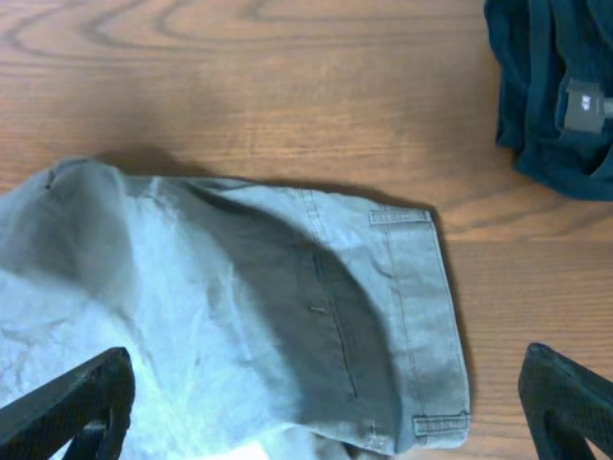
**What's the camera's distance to the surface at (x=590, y=228)?**
0.318m

**Give me the depth of the surface at (x=602, y=83).**
0.304m

**How far away does the surface at (x=475, y=193) sit from the point where this was shot?**
0.345m

